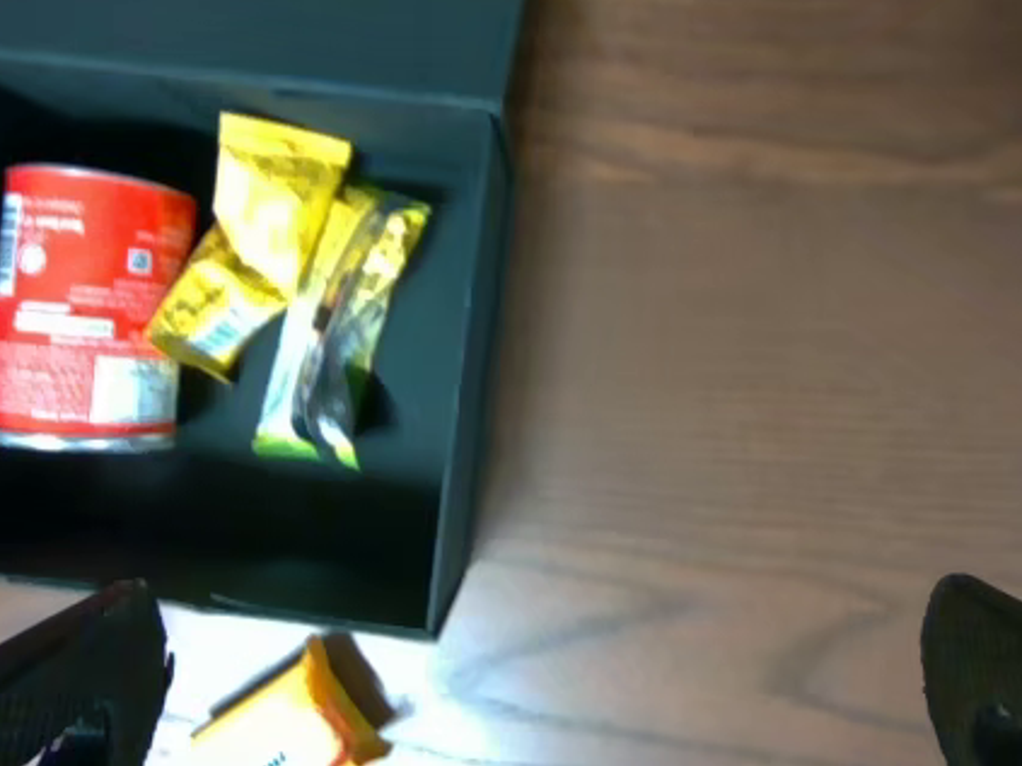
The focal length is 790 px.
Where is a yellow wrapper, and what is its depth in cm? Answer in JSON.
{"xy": [283, 163], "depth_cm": 30.0}
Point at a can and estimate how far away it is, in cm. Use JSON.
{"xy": [80, 395], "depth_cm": 27.9}
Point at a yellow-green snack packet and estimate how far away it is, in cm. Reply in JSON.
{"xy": [332, 327], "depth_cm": 30.6}
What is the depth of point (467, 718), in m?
0.342
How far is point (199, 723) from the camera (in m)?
0.346
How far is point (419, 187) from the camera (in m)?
0.341
